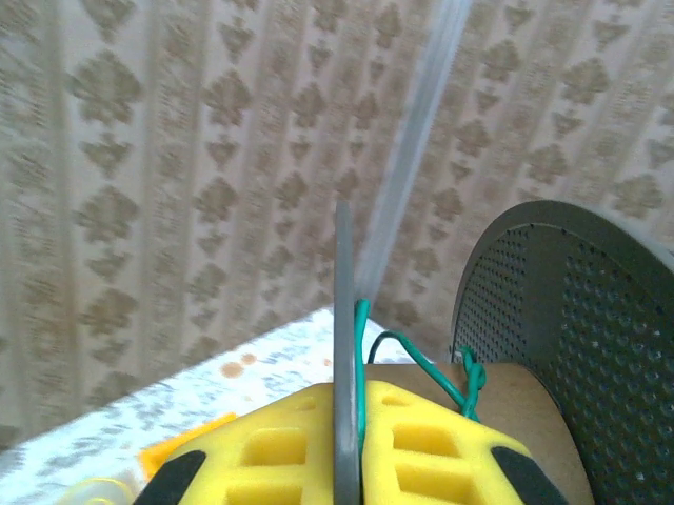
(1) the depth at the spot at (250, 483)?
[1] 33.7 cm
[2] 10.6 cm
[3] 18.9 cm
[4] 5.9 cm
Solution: 4
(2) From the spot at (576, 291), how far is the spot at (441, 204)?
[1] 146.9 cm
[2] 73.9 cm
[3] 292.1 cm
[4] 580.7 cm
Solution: 2
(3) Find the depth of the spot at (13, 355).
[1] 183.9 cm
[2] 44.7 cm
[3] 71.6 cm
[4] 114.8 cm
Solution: 2
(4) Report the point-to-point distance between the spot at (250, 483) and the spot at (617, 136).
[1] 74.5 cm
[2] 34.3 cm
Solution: 1
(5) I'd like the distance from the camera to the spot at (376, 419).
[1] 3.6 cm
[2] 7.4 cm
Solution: 2
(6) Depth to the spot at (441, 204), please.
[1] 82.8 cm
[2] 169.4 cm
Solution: 1
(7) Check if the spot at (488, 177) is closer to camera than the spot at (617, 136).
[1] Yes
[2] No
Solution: 2
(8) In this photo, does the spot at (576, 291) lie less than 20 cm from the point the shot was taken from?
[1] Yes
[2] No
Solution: 1
